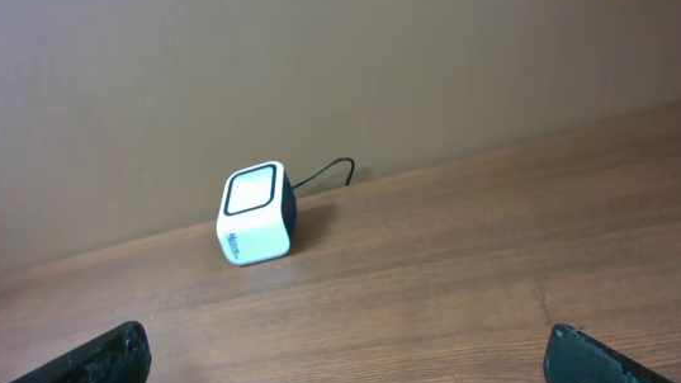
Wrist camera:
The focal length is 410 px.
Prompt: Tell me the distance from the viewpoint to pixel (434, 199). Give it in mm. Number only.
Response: 524

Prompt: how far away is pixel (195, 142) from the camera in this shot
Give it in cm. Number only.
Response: 65.9

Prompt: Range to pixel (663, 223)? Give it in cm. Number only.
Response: 35.4

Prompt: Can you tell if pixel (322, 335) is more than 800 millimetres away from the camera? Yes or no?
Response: No

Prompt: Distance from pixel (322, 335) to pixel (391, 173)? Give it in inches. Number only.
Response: 13.2

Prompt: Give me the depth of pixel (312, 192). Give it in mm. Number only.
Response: 678

